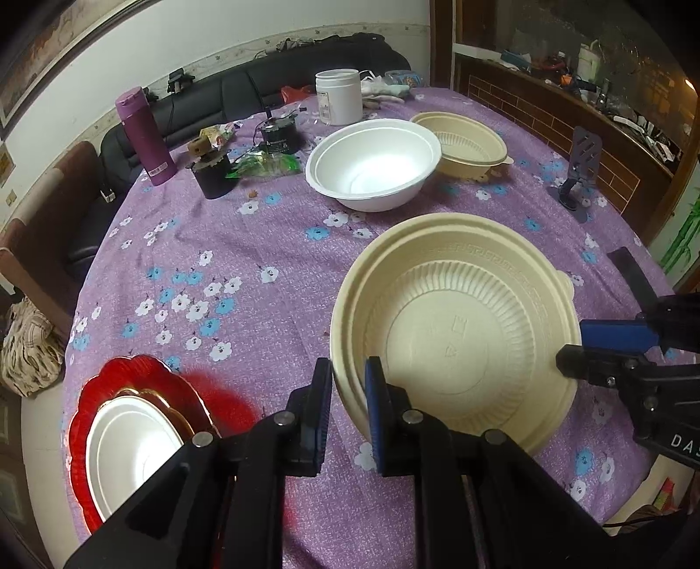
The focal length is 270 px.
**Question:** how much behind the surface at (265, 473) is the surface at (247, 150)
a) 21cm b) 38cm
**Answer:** b

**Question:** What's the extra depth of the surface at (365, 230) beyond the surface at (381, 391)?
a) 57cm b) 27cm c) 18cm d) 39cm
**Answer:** c

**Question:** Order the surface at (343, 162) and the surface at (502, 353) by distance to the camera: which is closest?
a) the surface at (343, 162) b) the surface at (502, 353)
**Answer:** b

